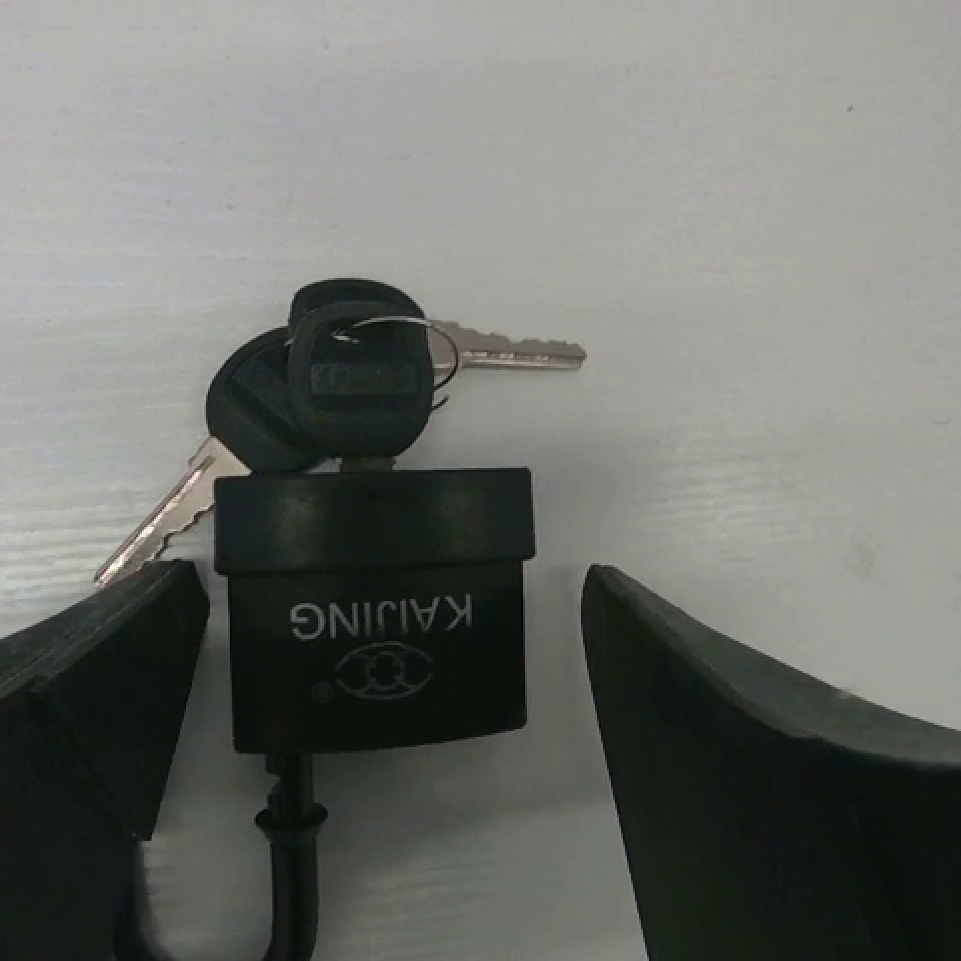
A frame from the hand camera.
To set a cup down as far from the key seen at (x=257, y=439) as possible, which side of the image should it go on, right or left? right
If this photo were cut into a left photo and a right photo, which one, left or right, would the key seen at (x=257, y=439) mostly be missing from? right
